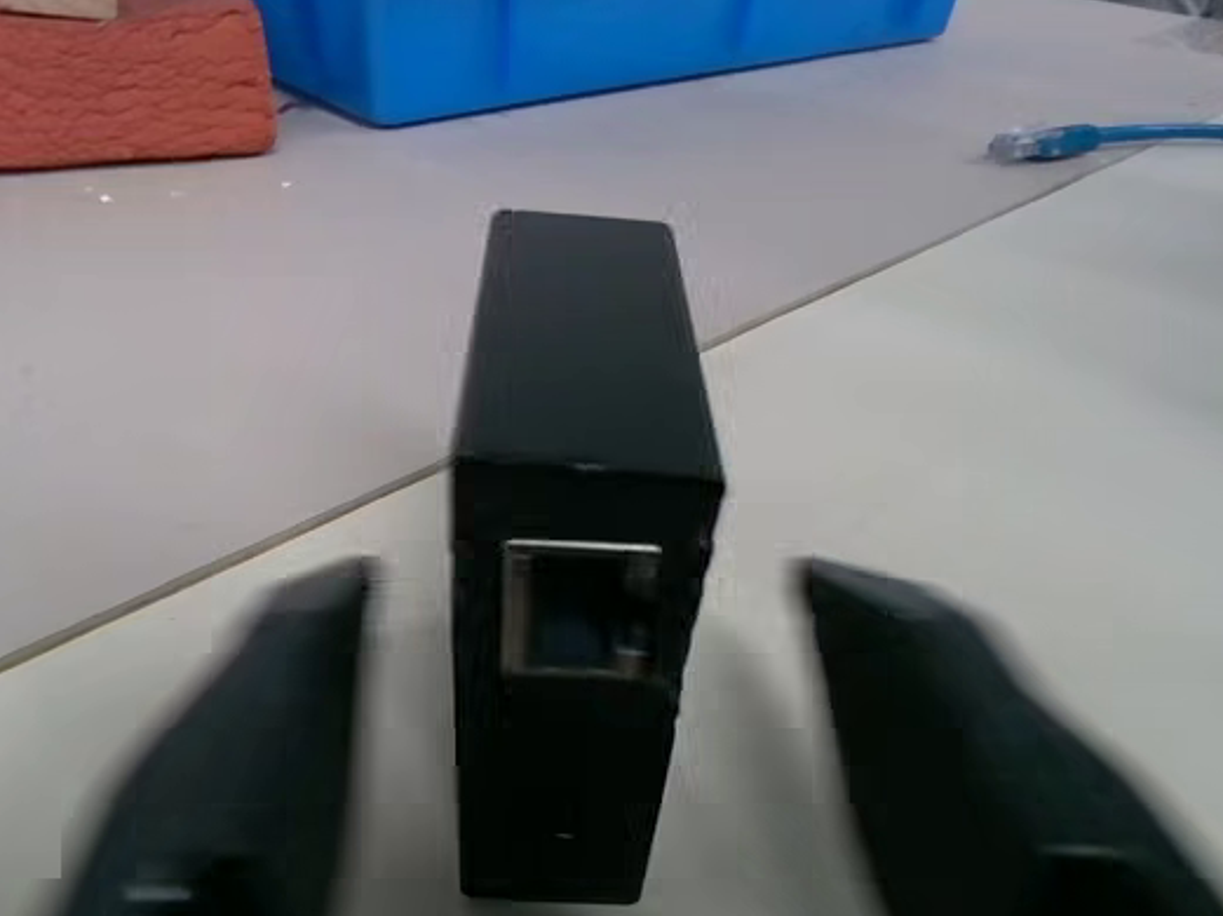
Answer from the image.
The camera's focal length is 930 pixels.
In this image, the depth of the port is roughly 79 millimeters.
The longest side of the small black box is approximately 75 millimeters.
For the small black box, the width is 20 millimeters.
